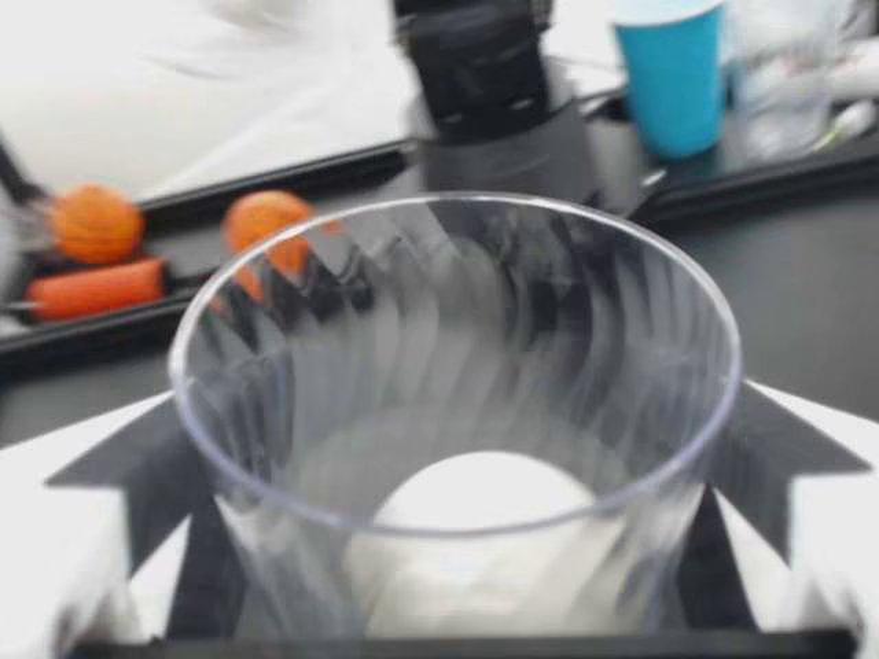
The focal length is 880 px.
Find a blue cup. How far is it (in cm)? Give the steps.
Location: (669, 37)
Edges: (629, 79), (721, 76)
Size in the image = sqrt((721 - 629)^2 + (79 - 76)^2) = 92 px
True size: about 6.6 cm
Depth = focal length * true size / size in the image = 880 * 6.6 / 92 = 63.1 cm
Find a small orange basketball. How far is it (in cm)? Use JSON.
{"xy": [96, 225], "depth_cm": 71.6}
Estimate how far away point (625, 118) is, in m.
0.717
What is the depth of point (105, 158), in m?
0.808
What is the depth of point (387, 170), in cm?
75.2
